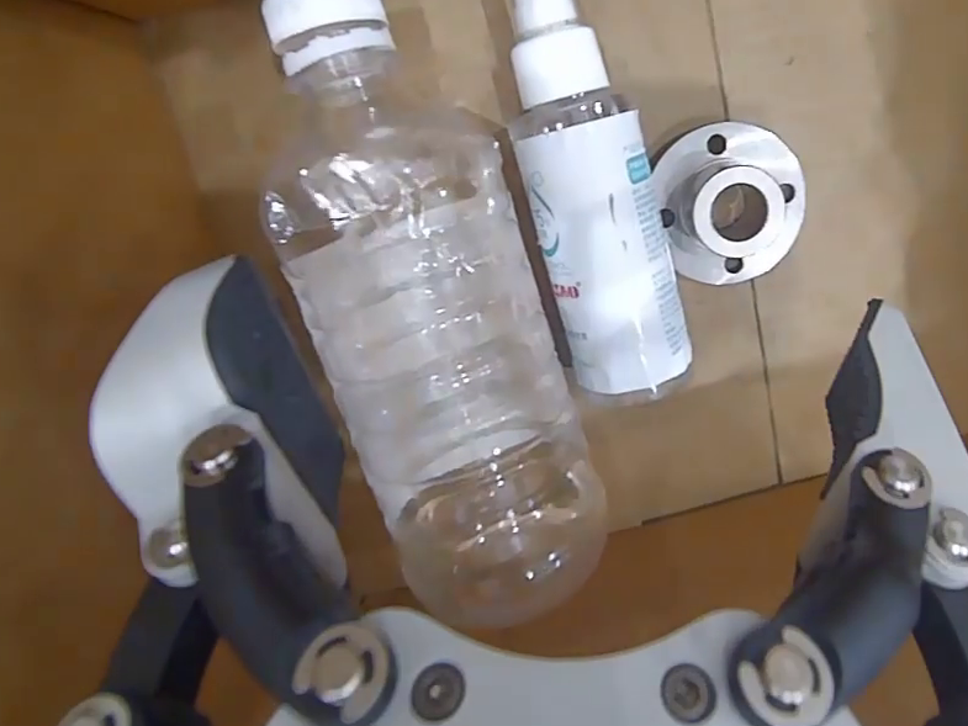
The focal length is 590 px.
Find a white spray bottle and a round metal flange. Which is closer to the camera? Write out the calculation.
White spray bottle: at (576, 133), depth ≈ 16.2 cm
Round metal flange: at (730, 187), depth ≈ 20.0 cm
Depths: 16.2 < 20.0
Answer: white spray bottle
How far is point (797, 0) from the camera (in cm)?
19.6
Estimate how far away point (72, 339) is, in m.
0.131
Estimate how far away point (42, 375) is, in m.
0.121
